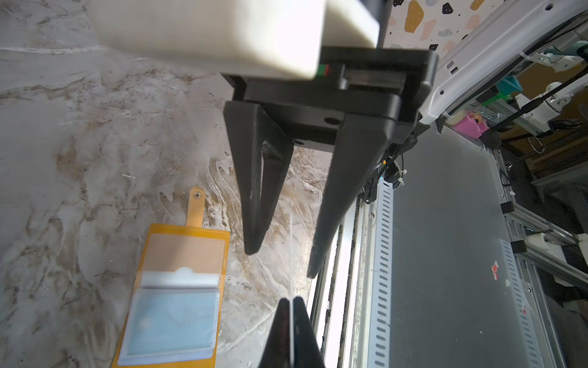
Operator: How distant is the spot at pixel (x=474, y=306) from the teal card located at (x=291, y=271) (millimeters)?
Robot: 406
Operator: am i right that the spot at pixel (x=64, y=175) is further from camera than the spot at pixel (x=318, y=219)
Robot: Yes
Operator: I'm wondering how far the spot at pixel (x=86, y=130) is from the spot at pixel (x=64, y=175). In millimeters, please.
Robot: 72
